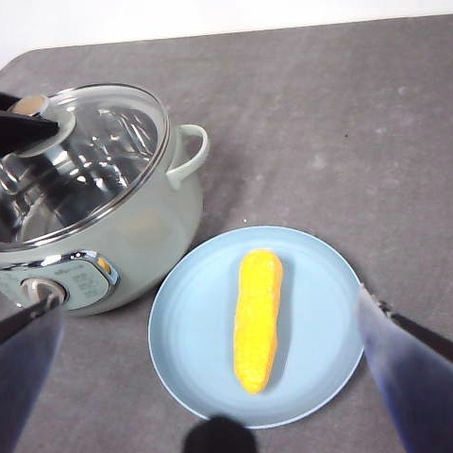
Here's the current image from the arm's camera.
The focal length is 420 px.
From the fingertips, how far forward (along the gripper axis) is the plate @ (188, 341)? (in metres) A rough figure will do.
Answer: 0.22 metres
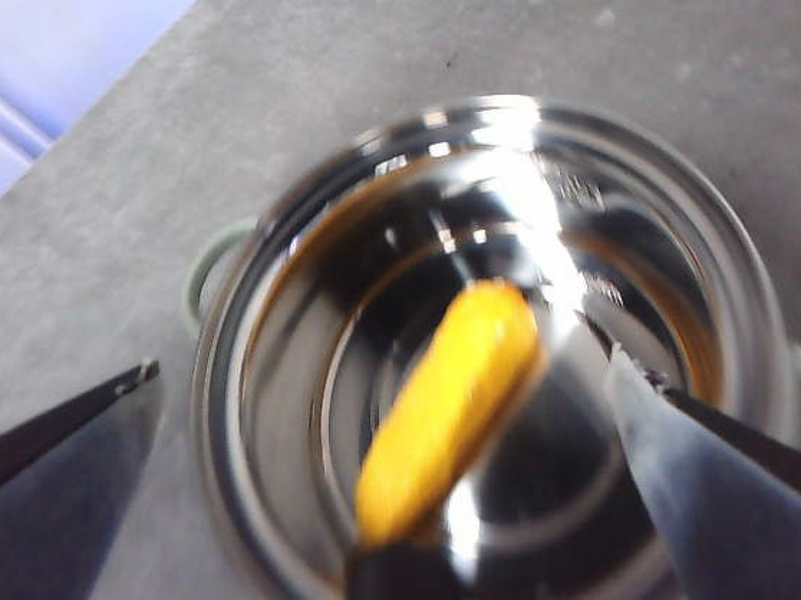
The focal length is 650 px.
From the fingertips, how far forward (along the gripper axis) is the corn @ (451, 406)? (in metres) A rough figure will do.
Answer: 0.14 metres
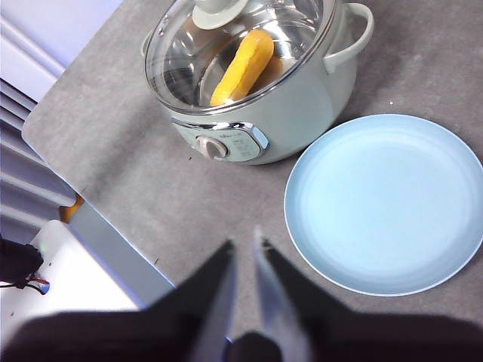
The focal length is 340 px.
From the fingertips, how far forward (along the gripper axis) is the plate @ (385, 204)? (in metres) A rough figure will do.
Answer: 0.22 metres
